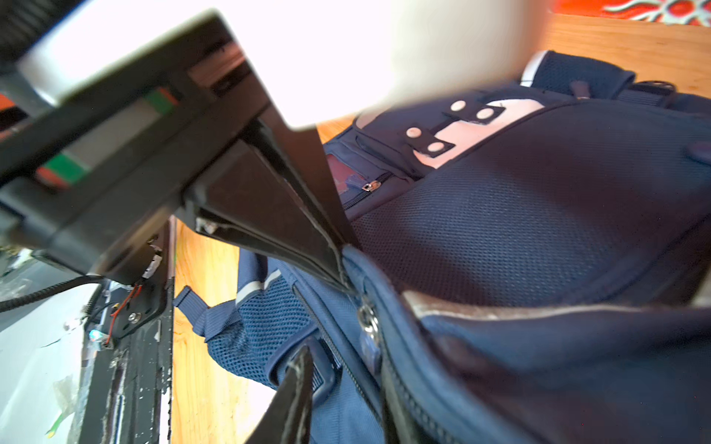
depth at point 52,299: 46 cm
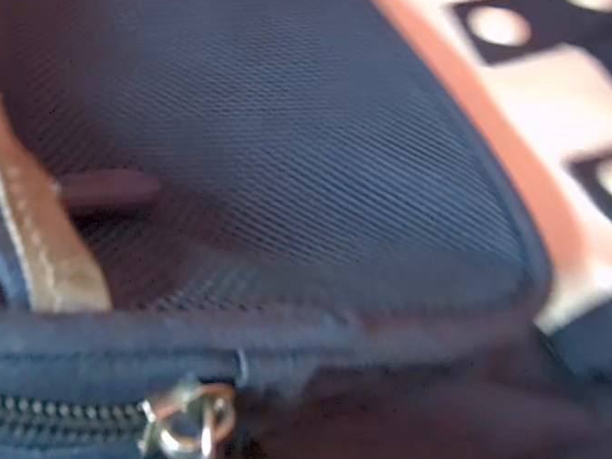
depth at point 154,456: 8 cm
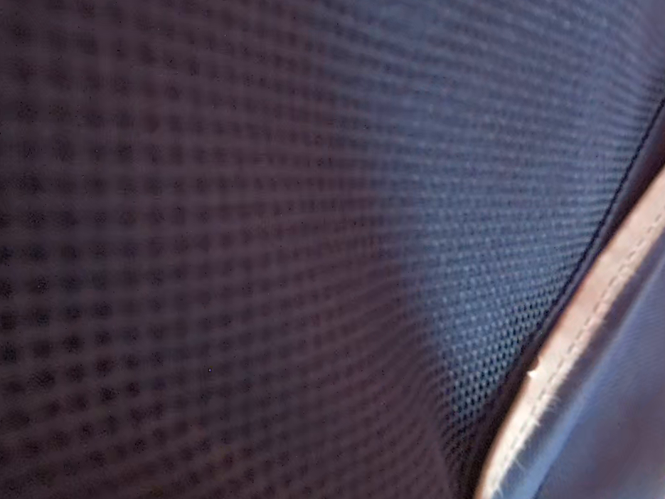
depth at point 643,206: 10 cm
